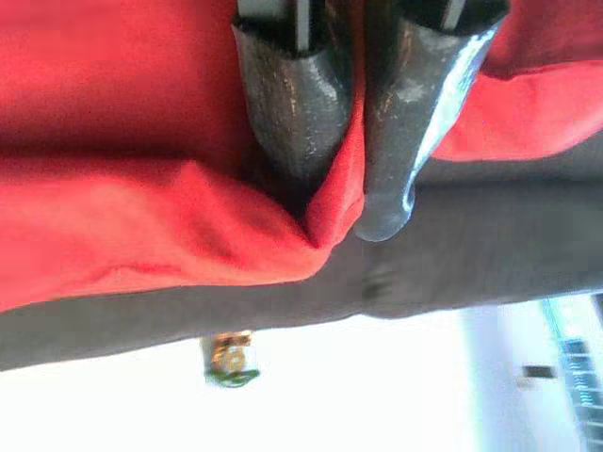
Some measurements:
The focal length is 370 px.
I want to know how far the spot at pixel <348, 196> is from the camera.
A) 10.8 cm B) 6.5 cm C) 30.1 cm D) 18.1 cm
B
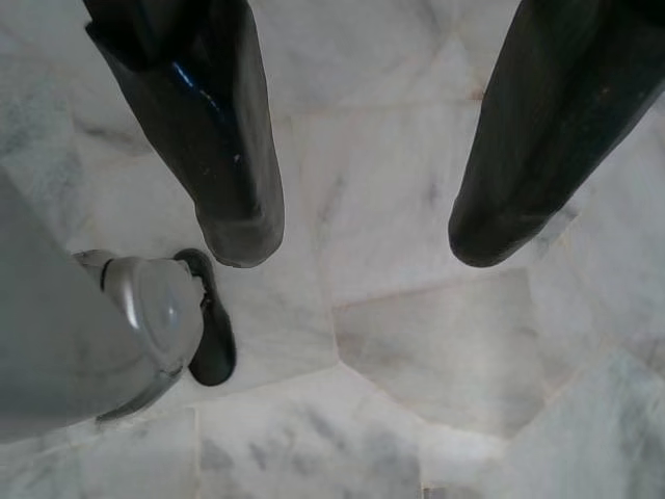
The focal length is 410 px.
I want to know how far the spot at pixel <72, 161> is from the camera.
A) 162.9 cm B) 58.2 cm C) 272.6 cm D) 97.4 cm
B
